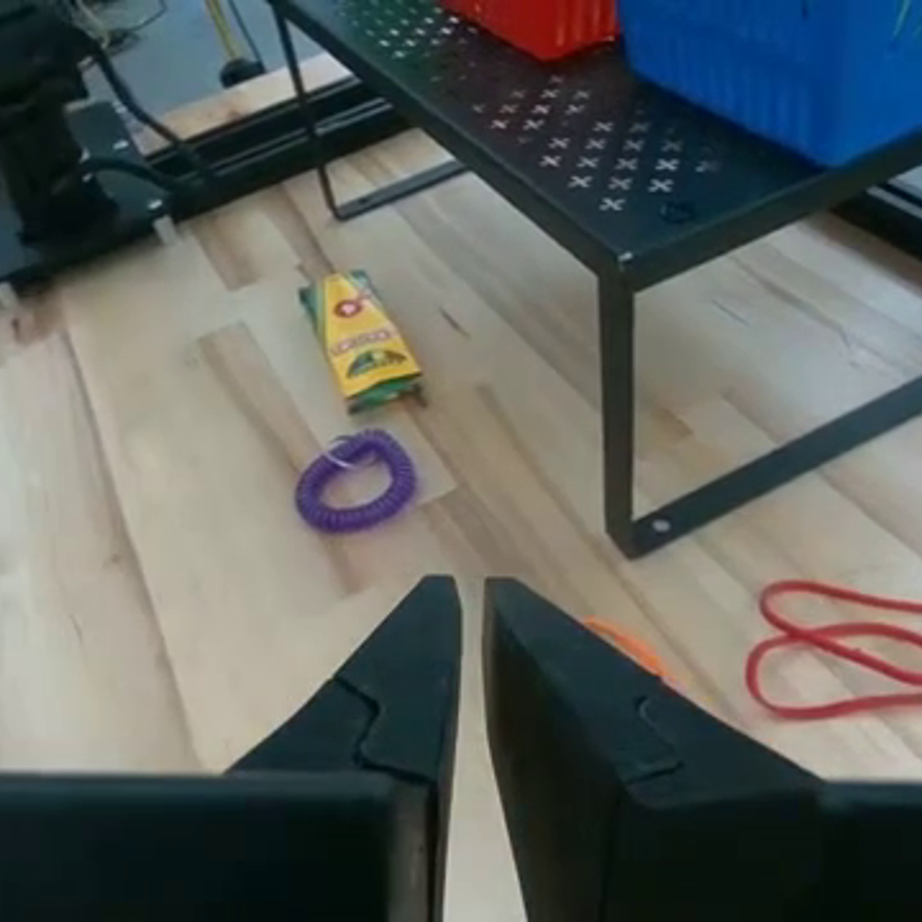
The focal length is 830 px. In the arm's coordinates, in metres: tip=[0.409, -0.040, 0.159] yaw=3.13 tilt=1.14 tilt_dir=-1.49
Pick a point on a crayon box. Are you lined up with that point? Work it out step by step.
Crayon box: at (357, 344)
Spot straight below the gripper: below the image
Error right in the image: about -0.065 m
Error up in the image: about 0.260 m
Image right, in the arm's axes = (cos(yaw), sin(yaw)) = (cos(3.13), sin(3.13)) = (-1.000, 0.012)
Image up, in the arm's axes = (-sin(yaw), cos(yaw)) = (-0.012, -1.000)
Move = error right * image right + error up * image up = -0.065 * (-1.000, 0.012) + 0.260 * (-0.012, -1.000) = (0.062, -0.261) m
New position = tip + move = (0.409, -0.040) + (0.062, -0.261) = (0.471, -0.301) m
Distance to move = sqrt(0.062^2 + (-0.261)^2) = 0.268 m
Lined up (within 0.02 m)? 0.268 >= 0.02, so no
